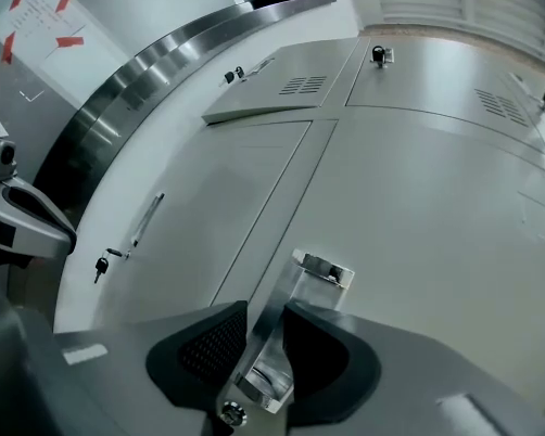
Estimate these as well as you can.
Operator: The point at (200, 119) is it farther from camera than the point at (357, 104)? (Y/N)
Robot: Y
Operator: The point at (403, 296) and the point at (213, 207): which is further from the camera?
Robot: The point at (213, 207) is the more distant one.
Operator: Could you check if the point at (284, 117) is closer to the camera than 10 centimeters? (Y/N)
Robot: N
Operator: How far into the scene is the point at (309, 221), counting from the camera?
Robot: That's 11.4 centimeters.
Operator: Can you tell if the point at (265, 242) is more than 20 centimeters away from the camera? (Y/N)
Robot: N
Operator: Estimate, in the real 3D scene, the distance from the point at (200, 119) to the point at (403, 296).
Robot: That's roughly 47.4 centimeters.
